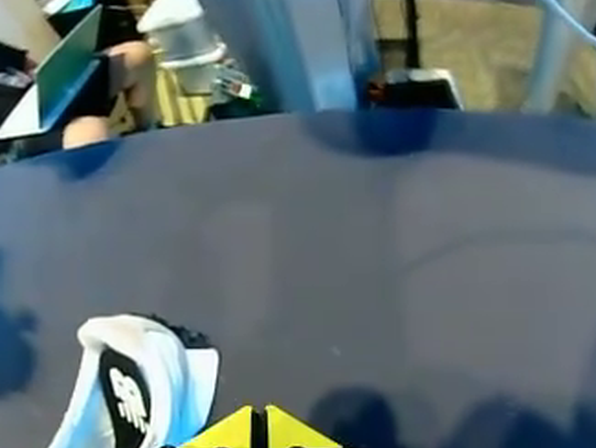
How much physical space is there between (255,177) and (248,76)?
47.7 centimetres

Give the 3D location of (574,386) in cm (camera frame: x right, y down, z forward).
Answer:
(24.4, 13.0, 25.0)

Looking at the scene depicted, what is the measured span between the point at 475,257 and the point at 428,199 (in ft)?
0.248

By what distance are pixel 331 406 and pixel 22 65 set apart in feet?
5.393

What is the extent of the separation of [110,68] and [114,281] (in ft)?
3.458

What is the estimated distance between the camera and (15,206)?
52.5 cm

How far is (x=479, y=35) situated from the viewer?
64.22 inches

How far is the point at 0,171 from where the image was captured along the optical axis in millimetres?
599

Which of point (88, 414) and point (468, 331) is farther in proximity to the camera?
point (468, 331)

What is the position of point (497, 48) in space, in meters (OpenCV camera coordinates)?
(0.977, -0.860, 1.563)

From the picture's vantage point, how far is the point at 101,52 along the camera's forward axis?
114.8 centimetres

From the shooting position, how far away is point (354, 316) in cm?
32.7

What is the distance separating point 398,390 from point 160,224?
308mm

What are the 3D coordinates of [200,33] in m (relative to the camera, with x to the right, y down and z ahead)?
(-0.391, -0.816, 1.473)

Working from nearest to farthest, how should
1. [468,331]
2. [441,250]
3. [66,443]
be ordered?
[66,443] → [468,331] → [441,250]

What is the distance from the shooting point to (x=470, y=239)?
34.0 centimetres

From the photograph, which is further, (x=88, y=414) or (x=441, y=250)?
(x=441, y=250)

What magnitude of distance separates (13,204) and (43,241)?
5.86 inches

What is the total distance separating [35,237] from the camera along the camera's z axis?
0.472m

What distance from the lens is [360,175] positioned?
1.315 ft

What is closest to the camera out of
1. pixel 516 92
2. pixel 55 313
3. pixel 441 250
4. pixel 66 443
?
pixel 66 443

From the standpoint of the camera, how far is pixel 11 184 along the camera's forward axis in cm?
56.1

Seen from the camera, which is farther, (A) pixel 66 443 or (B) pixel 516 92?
(B) pixel 516 92
